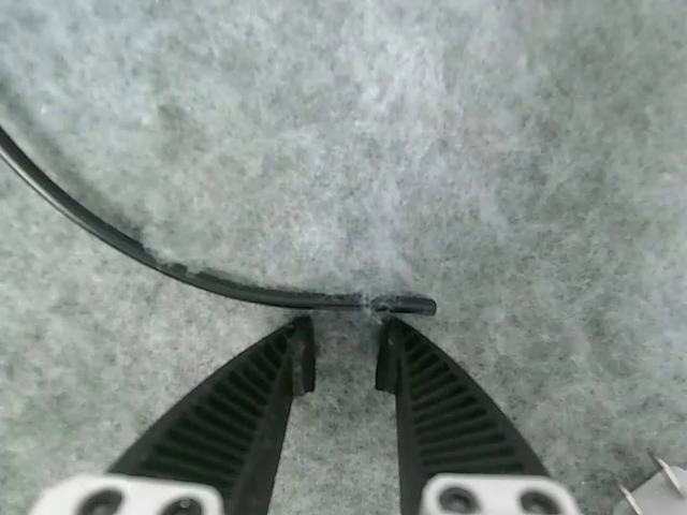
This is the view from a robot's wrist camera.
The distance separating the grey counter near (484,129) and the surface at (248,136) is roughly 2.2 inches.
Straight-line distance, the surface at (575,384) to the surface at (443,300): 1.9 inches.
The surface at (78,230) and the surface at (508,188) are 4.1 inches apart.
Taking depth into account, the surface at (580,251) and the surface at (271,271) are 3.2 inches apart.
Seen from the camera, the surface at (248,136) lies at a depth of 4.6 inches.
The camera is separated from the grey counter near (484,129) by 4.6 inches.
From the viewpoint of this photo, the surface at (575,384) is 5.5 inches away.
